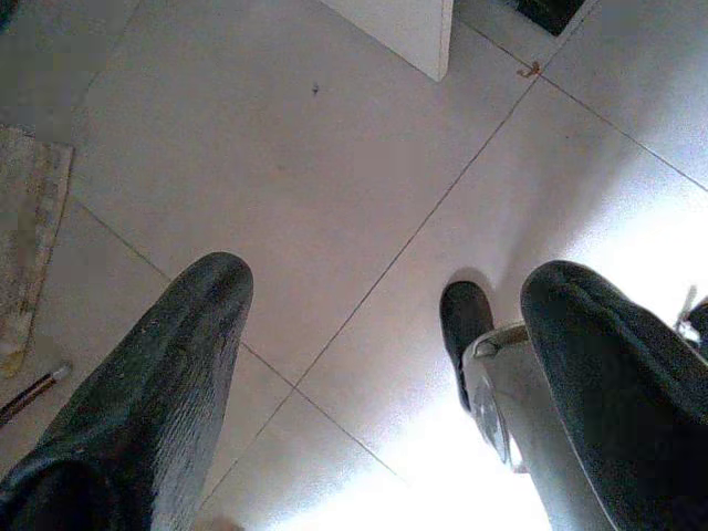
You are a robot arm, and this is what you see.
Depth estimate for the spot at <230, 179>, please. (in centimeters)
Somewhere near 66.2 centimeters.
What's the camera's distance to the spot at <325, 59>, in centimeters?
About 63.1 centimeters from the camera.
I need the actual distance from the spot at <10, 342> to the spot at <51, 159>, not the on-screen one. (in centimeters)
30.8 centimeters
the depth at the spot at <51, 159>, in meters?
Depth: 0.717 meters.
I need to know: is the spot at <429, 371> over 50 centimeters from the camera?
yes
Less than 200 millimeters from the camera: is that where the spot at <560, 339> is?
yes
